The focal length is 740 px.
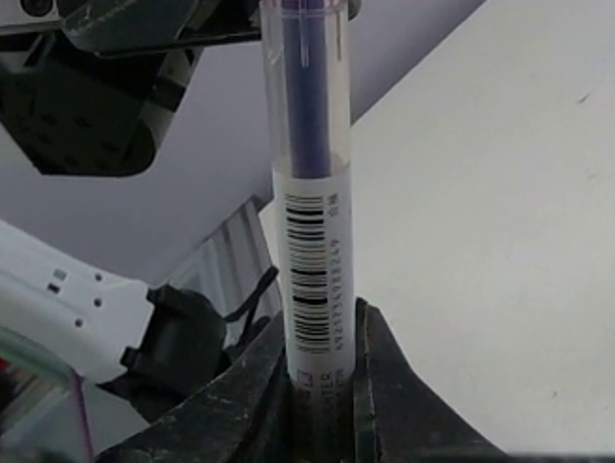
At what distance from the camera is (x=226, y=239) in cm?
82.7

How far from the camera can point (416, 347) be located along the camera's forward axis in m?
0.542

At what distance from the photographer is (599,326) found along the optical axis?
441 mm

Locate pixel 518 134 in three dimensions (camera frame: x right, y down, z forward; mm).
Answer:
(171, -78, 589)

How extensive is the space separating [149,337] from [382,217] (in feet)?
0.793

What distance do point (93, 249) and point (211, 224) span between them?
132mm

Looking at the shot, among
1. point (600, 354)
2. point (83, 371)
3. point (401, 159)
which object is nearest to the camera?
point (600, 354)

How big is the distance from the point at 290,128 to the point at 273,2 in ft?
0.046

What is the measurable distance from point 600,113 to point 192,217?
0.467m

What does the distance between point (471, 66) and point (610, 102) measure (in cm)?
17.9

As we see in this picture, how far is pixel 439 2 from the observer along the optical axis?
2.481 feet

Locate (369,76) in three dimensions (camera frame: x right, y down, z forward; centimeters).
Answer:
(6.7, -16.5, 78.6)

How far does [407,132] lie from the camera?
704 mm

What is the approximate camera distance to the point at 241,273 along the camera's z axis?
30.10 inches

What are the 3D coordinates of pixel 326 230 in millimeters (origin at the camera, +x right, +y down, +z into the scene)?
(2, 0, 91)

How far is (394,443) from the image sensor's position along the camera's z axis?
78mm

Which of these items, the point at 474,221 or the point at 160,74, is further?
the point at 474,221

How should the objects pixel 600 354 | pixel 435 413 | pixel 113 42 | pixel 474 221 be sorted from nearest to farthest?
pixel 435 413
pixel 113 42
pixel 600 354
pixel 474 221

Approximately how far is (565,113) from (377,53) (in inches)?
10.38

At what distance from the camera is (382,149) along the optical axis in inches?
28.20

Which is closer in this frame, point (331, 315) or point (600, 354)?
point (331, 315)

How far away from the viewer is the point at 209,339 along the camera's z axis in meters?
0.539

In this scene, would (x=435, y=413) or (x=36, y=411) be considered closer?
(x=435, y=413)
